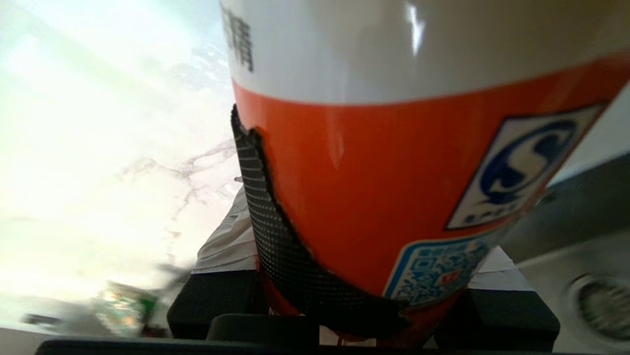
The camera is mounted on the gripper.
Using depth, how far is pixel (130,296) from pixel (591,146)? Tell me briefly.

Around 1099 mm, point to point.

Need depth of pixel (221,122) from the camera. Tell me briefly.

Somewhere near 492 mm.

Find the distance between pixel (148,306) and the camera. Tell me briefly.

About 939 mm from the camera.

Along the viewing direction, how far away is pixel (595,317)? Tell me briefly.

Somewhere near 500 mm.

Estimate the distance that separates pixel (221,122) and pixel (595,317). Tell me briefly.

Around 666 mm.

Does pixel (603,191) lie farther from the camera than pixel (130,296)?

No.

What's the range from the camera to pixel (122,114)? Answer in a sentence.

It's roughly 477 mm from the lens.

Is pixel (591,146) less than 600 mm out from the lens?

Yes.

